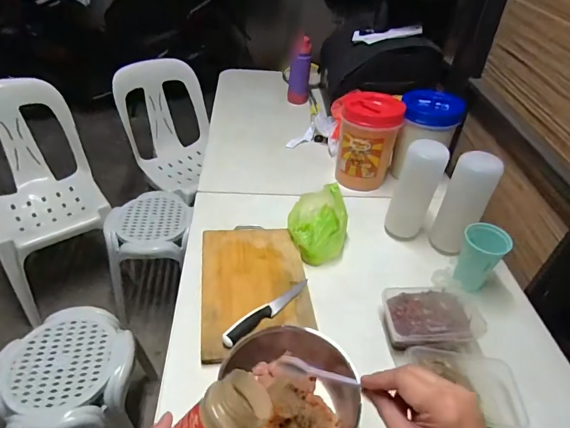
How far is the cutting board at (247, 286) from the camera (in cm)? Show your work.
Edge pixels: (217, 230), (217, 363)
Actual span ~ 27.9 cm
Span in the image = 363 - 230 = 133 px
Focal length ~ 380 px
Distance from the camera = focal length * actual span / span in the image = 380 * 27.9 / 133 = 79.7 cm
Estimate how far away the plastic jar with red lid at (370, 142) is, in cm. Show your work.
Edge pixels: (377, 92), (357, 191)
Actual span ~ 28.3 cm
Span in the image = sqrt((377 - 357)**2 + (191 - 92)**2) = 101 px
Distance from the camera = focal length * actual span / span in the image = 380 * 28.3 / 101 = 106.5 cm
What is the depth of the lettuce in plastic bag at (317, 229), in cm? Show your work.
Edge pixels: (324, 185), (324, 263)
Actual span ~ 18.7 cm
Span in the image = 263 - 185 = 78 px
Distance from the camera = focal length * actual span / span in the image = 380 * 18.7 / 78 = 91.1 cm
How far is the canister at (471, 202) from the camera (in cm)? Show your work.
Edge pixels: (487, 152), (440, 252)
Actual span ~ 23.4 cm
Span in the image = sqrt((487 - 440)**2 + (252 - 152)**2) = 110 px
Distance from the camera = focal length * actual span / span in the image = 380 * 23.4 / 110 = 80.8 cm
